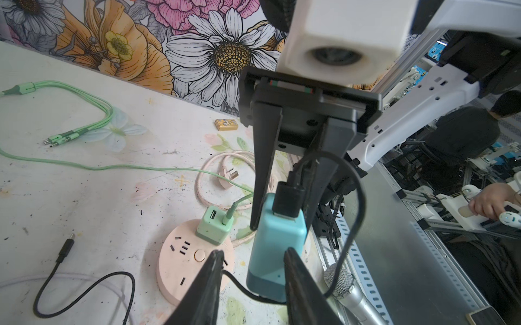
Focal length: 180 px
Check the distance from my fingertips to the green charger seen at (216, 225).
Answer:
6.2 inches
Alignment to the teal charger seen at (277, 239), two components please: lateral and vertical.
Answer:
right: 0.5 inches, up: 0.3 inches
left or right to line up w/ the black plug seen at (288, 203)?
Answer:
right
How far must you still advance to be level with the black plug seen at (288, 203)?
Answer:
0.7 inches
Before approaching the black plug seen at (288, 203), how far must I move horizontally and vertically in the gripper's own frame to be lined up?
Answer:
right: 0.8 inches, up: 0.8 inches
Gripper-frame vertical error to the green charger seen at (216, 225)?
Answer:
down: 3.8 inches
